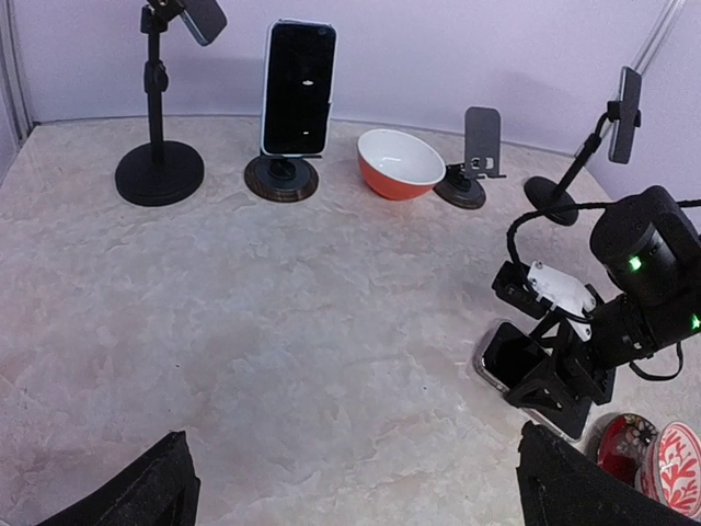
* **gripper advance needed to reach the black round-based phone stand at (280, 180) (centimeters):** 39.0
* **left or right from the fingertips to the black round-based phone stand at (280, 180):** left
